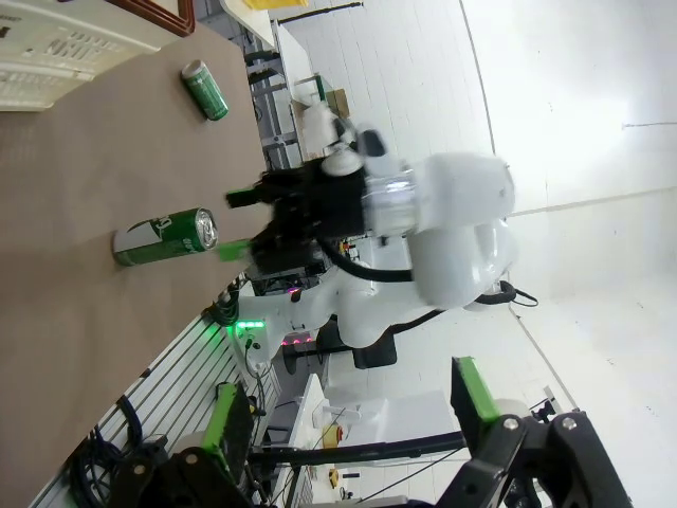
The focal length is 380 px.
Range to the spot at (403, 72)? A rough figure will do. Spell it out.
Four hundred twelve centimetres.
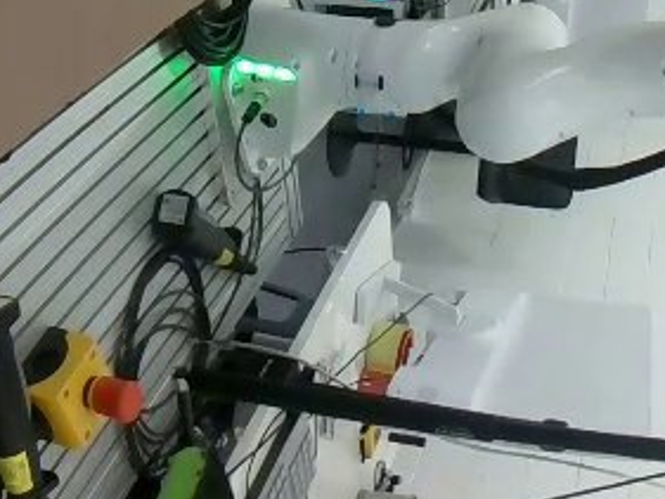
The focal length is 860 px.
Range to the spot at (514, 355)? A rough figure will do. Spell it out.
One hundred thirty-seven centimetres.
